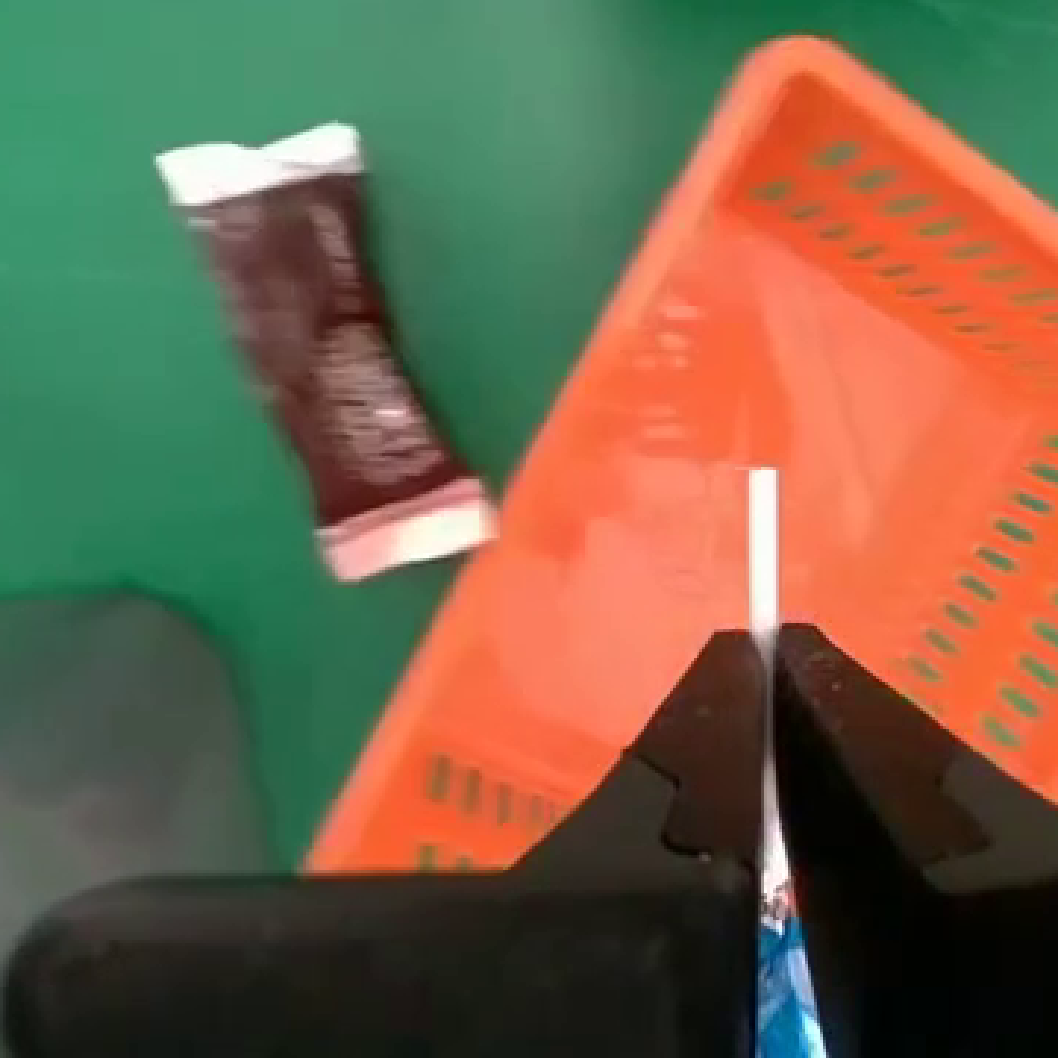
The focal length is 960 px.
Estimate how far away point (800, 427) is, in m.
0.201
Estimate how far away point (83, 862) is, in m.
0.194
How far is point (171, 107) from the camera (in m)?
0.165
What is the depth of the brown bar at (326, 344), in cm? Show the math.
True size ≈ 7.6 cm
Edge pixels: (256, 147), (406, 564)
Apparent size = √((406 − 256)² + (564 − 147)²) = 443 px
Distance from the camera = focal length × true size / apparent size = 960 × 7.6 / 443 = 16.5 cm
